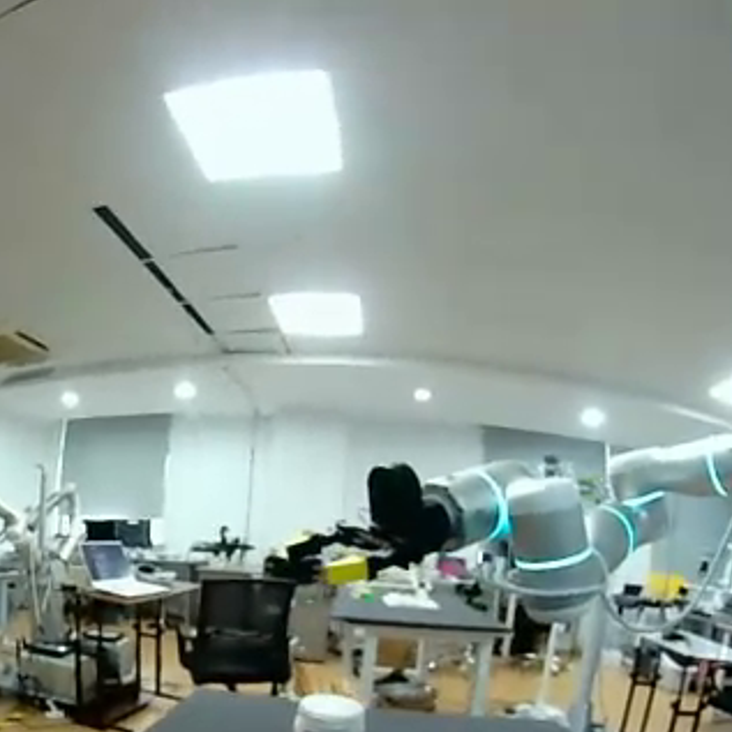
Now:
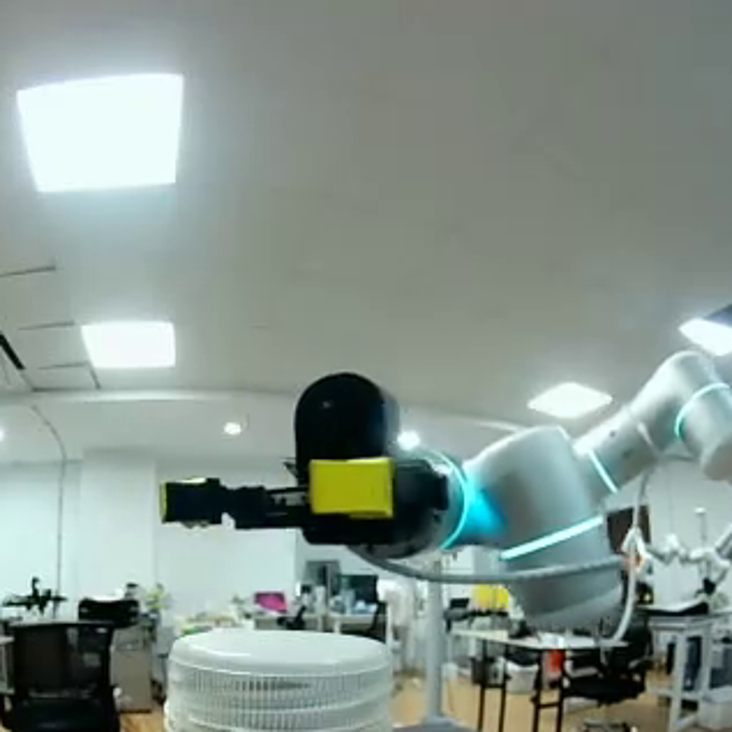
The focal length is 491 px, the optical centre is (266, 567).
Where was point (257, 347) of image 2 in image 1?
[442, 320]
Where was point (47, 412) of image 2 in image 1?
[238, 372]
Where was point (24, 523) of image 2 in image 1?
[216, 471]
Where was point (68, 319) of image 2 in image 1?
[254, 291]
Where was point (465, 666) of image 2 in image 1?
[629, 655]
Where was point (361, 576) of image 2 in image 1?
hidden
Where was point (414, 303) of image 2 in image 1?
[591, 284]
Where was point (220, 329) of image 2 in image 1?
[404, 302]
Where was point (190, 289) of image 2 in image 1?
[371, 266]
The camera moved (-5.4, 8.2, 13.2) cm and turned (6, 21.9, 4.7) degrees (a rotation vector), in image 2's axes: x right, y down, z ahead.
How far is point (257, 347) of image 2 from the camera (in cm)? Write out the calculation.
Match in image 1: (442, 320)
Lens distortion: too large to triangulate
Estimated depth ≈ 272.4 cm
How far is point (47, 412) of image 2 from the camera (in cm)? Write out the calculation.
Match in image 1: (238, 372)
Lens distortion: too large to triangulate
Estimated depth ≈ 323.0 cm
